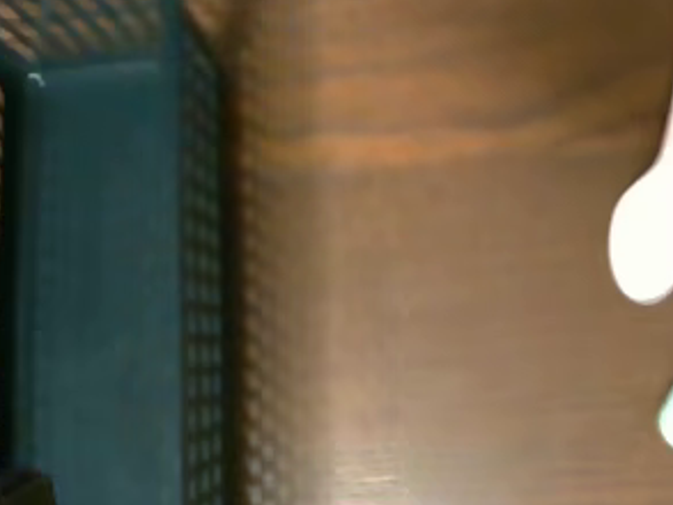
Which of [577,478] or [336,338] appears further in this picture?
[336,338]

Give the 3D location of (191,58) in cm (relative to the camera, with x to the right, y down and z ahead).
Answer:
(-5.6, -7.7, 30.1)

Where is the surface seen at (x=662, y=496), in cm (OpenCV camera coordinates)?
(13.1, 9.8, 28.6)

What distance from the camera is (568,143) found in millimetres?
311

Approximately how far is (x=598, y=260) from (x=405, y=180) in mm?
89

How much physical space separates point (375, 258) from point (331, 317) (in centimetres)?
3.2

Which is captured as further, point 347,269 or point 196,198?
point 347,269

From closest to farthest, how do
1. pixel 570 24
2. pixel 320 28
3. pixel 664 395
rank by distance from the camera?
pixel 664 395 < pixel 570 24 < pixel 320 28

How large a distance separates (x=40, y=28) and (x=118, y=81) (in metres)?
0.040

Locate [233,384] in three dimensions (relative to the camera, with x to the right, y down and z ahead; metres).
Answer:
(-0.044, 0.057, 0.328)

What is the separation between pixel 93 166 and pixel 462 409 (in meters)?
0.203

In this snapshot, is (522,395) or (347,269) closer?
(522,395)

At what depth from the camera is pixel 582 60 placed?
31.4 cm

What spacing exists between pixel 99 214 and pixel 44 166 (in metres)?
0.037

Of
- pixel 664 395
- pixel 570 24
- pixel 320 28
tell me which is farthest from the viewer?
pixel 320 28

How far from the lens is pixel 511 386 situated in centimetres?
30.5

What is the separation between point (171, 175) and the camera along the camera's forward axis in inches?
10.37

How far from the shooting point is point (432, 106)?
12.85 inches

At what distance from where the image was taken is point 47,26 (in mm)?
331

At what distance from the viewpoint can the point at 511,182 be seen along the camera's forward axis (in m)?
0.315

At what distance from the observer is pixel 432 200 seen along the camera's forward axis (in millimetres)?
322

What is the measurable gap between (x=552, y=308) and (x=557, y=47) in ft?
0.372

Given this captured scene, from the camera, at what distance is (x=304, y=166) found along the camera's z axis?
0.337 m
